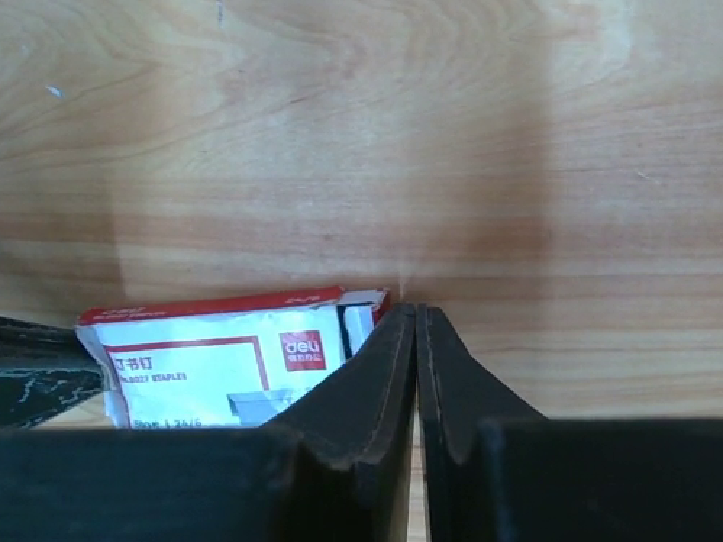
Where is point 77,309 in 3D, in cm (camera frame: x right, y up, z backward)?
(-7.4, -1.0, -17.2)

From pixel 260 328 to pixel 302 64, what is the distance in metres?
0.061

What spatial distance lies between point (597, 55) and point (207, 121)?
8.8 cm

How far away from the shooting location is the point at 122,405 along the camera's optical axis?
16.5 centimetres

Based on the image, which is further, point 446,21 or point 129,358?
point 129,358

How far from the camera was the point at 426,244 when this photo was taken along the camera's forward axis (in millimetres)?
145

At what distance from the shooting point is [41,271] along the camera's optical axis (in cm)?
17.0

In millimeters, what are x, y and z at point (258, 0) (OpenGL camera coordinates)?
(-22, 58, -134)

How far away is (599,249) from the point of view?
13.6 centimetres

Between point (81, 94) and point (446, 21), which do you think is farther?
point (81, 94)

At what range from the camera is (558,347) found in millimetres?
146

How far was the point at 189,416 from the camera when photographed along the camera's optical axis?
0.161m

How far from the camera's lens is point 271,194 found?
149mm

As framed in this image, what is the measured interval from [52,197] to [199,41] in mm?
57

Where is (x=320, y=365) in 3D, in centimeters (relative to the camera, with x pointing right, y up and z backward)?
(-0.9, -2.2, -14.8)

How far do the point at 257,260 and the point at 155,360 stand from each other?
0.035 metres

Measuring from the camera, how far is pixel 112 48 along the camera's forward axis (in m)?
0.145

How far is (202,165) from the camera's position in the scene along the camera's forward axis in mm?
150

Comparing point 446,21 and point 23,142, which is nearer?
point 446,21

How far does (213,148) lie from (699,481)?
5.29 inches

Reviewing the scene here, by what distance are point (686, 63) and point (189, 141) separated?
0.364 ft
